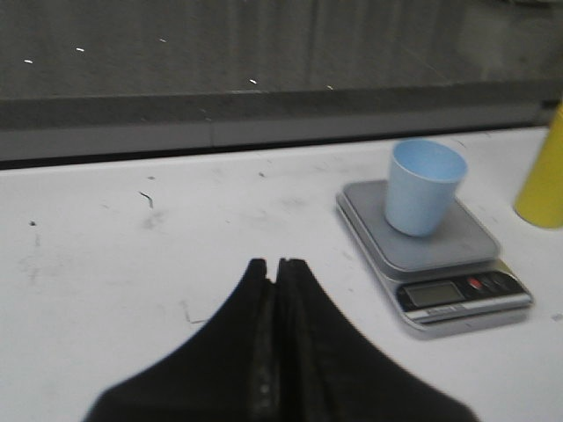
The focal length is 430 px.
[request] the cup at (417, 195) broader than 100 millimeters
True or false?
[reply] false
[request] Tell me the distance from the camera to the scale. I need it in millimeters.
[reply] Around 439 millimeters.
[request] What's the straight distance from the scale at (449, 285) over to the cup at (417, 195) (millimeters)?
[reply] About 98 millimeters.
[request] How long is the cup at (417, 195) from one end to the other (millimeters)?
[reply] 102 millimeters.
